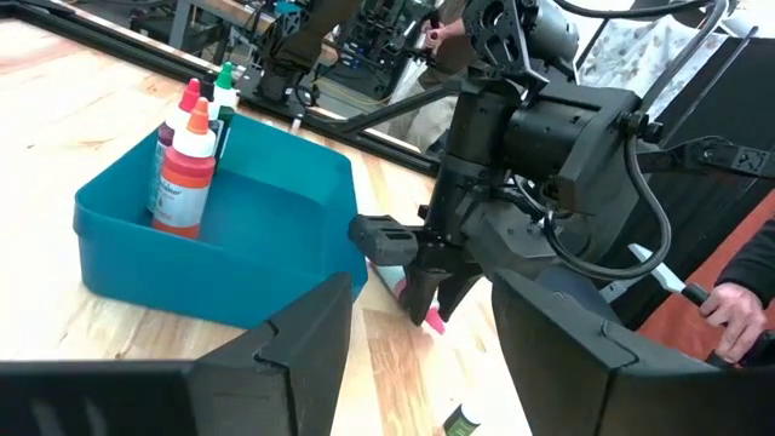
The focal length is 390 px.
Input: Along the tool's pointing axis, how far past the tip is the bottle at 189,162? Give it in inches. Number only.
Output: 7.3
Input: Lateral shift needed to align the end effector with the bottle at 189,162? Give it in inches.
Output: left by 6.2
